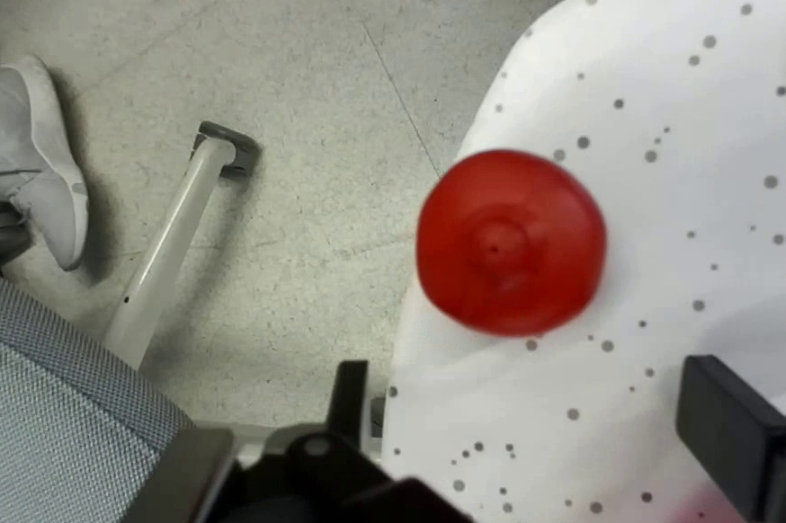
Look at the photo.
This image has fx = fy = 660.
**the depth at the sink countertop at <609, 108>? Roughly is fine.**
16 cm.

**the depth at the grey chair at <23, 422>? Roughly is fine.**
31 cm.

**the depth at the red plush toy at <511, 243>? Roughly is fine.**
14 cm.

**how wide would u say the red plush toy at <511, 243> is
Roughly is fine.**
4 cm.

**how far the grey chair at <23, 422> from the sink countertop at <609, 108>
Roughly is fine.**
29 cm.

